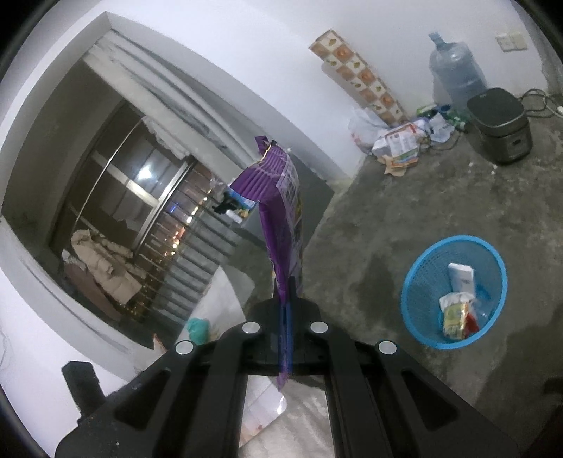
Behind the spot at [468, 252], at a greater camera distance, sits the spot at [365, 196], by 29.9 in.
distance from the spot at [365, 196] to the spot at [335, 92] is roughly 30.1 in
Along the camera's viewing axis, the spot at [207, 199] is 94.2 in out.
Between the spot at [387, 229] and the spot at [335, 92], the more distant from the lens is the spot at [335, 92].
